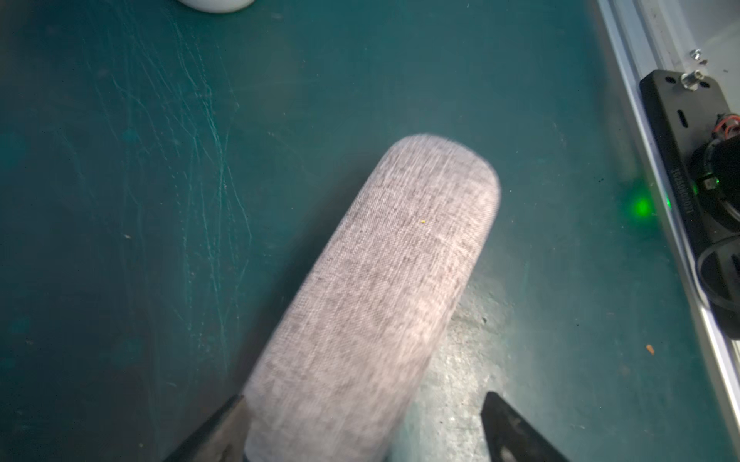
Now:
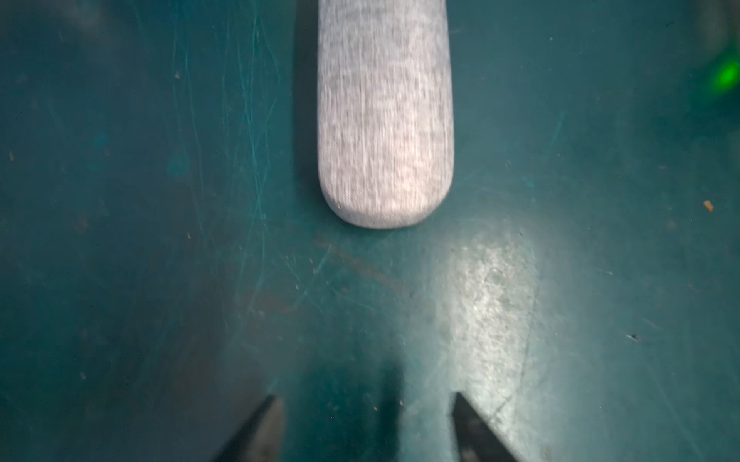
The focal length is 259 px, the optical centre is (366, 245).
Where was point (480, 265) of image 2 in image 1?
[466, 436]
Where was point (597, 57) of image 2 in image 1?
[549, 208]
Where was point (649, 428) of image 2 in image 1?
out of view
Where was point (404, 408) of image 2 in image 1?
out of view
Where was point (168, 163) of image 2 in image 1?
[115, 348]
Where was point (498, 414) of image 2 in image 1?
out of view
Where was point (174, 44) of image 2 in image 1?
[128, 199]
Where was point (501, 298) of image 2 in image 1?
out of view
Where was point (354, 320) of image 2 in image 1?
out of view
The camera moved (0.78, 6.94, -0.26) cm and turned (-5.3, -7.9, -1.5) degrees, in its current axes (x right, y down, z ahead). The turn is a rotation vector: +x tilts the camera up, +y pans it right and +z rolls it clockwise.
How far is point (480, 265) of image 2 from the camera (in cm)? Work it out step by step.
In image 1: (466, 436)
Lens distortion: small, but non-square pixels can throw off triangulation
Depth by eye ≈ 13.1 cm
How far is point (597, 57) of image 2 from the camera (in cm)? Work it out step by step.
In image 1: (549, 208)
Lens distortion: small, but non-square pixels can throw off triangulation
Depth by eye ≈ 15.2 cm
